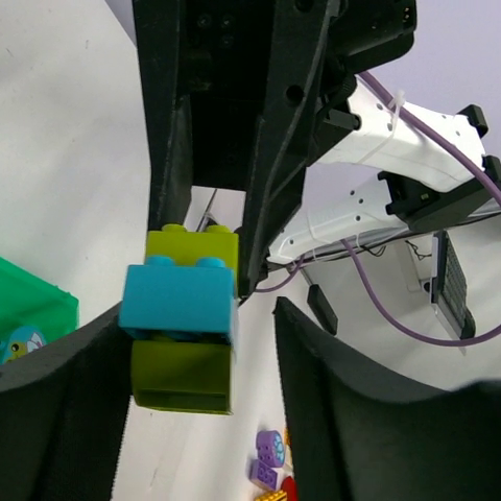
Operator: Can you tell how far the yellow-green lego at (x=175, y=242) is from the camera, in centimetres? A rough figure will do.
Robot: Around 14 cm.
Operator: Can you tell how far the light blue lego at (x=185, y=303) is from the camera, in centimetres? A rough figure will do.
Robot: Around 11 cm.
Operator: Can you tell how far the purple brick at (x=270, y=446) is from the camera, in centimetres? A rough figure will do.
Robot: Around 73 cm.
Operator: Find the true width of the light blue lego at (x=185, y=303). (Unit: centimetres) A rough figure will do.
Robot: It measures about 2 cm.
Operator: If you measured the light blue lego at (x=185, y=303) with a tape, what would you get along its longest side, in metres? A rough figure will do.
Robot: It measures roughly 0.03 m.
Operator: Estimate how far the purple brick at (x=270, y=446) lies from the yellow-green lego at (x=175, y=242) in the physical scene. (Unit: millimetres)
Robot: About 688 mm.
